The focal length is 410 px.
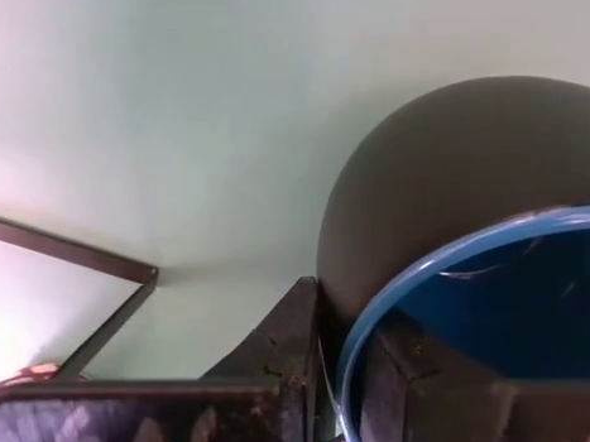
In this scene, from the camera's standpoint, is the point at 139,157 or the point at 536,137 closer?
the point at 536,137

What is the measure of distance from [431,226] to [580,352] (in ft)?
0.282

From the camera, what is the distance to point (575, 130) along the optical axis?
0.075m

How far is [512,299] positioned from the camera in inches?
5.45

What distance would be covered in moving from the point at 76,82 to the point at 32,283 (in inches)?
4.15

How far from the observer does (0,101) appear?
17.9 cm

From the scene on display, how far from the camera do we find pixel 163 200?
187mm

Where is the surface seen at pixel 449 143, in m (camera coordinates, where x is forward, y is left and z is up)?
(0.081, -0.030, 0.015)

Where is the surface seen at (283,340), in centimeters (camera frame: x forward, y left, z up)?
(7.0, 0.2, -2.1)

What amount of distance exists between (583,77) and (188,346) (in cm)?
21.2

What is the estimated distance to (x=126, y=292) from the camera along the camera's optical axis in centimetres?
20.3

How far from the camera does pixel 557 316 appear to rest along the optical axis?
12.7cm

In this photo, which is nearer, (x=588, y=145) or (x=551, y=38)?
(x=588, y=145)

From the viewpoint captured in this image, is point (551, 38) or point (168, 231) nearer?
point (551, 38)

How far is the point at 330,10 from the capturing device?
15.8cm

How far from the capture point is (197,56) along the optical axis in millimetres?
168

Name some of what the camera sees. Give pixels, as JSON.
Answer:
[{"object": "dark blue mug", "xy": [517, 245]}]

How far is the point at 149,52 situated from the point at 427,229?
14.7cm
